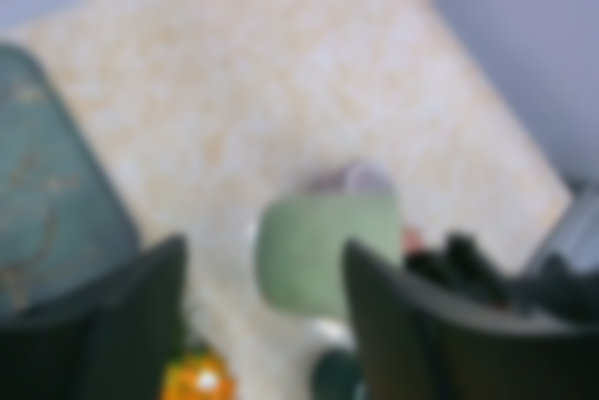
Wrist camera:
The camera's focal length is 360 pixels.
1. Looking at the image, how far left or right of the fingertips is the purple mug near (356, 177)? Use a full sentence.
Seen from the wrist camera, the purple mug near (356, 177) is offset from the fingertips by 11.3 cm to the right.
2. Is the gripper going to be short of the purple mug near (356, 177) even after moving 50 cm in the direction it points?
no
